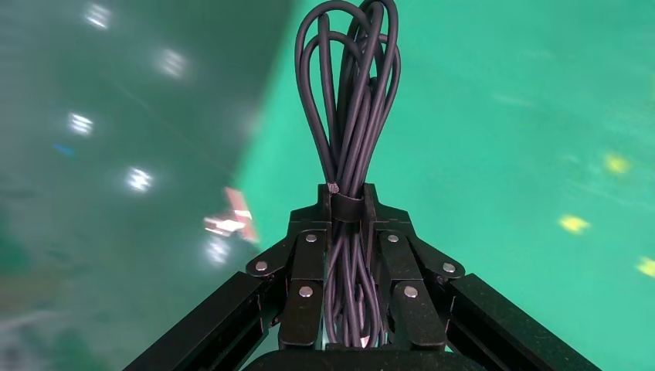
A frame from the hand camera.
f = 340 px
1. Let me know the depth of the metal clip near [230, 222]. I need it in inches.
19.3
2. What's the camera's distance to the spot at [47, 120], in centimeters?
70.3
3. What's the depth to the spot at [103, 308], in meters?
0.697
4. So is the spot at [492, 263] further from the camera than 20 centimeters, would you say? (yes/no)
yes
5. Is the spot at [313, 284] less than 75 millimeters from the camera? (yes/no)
no
